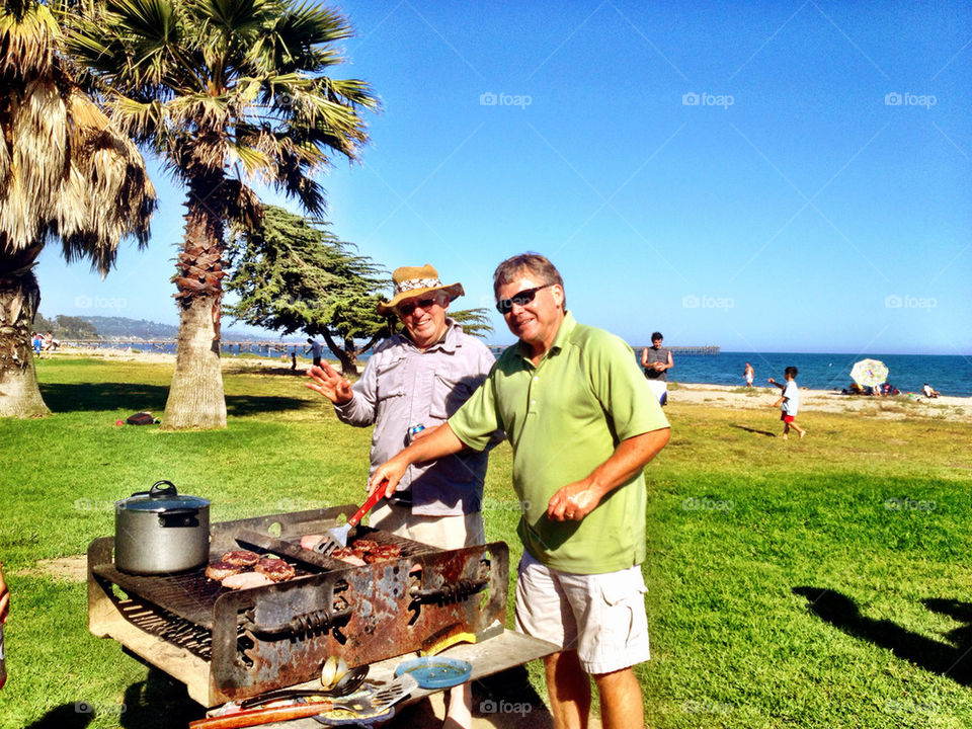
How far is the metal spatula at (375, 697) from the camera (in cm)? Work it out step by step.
Edge pixels: (335, 710), (415, 679)
Actual span ≈ 26.4 cm
Apparent span = √((415 − 335)² + (710 − 679)²) = 86 px
Focal length ≈ 730 px
Depth = focal length × actual span / apparent span = 730 × 26.4 / 86 = 224.1 cm
